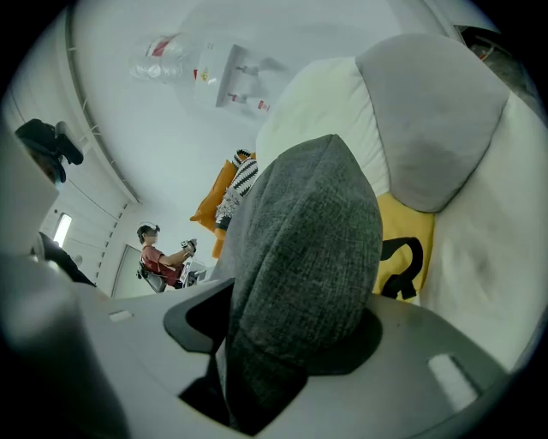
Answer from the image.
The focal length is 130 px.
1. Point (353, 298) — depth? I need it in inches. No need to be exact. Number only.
2
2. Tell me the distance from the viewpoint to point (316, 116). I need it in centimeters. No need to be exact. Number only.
22
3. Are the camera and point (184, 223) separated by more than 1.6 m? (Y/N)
Y
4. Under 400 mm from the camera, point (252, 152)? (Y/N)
N
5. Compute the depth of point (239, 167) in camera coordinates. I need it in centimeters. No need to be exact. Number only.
76
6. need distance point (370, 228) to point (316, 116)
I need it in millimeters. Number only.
265
